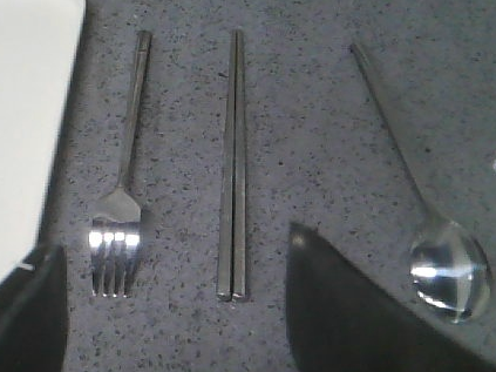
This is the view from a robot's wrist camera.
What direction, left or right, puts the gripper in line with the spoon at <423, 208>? right
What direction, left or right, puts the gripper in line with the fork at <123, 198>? left
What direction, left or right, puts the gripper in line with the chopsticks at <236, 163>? right
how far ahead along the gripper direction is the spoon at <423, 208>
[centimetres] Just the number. 16.8
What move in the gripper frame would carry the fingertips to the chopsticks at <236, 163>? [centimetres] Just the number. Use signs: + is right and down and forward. [3.3, 6.0, 19.2]
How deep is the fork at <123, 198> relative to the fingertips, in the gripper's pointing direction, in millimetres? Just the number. 167
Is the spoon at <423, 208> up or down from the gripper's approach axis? down
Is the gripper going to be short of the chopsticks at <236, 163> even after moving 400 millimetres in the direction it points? Nope.
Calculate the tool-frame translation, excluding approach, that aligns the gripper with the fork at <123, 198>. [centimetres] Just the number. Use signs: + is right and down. [-2.7, 6.9]
